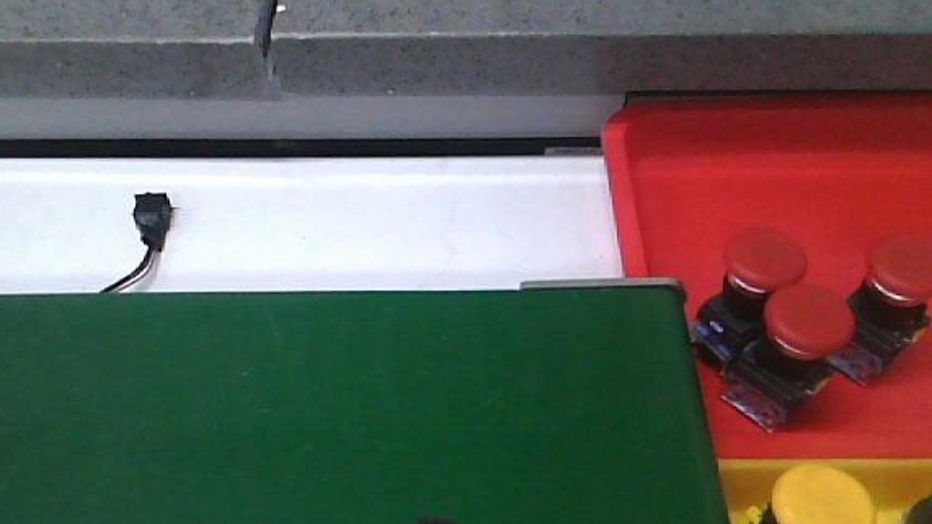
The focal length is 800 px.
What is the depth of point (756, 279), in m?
0.377
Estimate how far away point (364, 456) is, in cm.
34.5
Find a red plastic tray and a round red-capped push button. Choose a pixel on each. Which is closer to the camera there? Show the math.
Red plastic tray: at (831, 170), depth ~ 51.6 cm
Round red-capped push button: at (810, 322), depth ~ 35.9 cm
Depths: 35.9 < 51.6
Closer: round red-capped push button
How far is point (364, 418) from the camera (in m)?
0.355
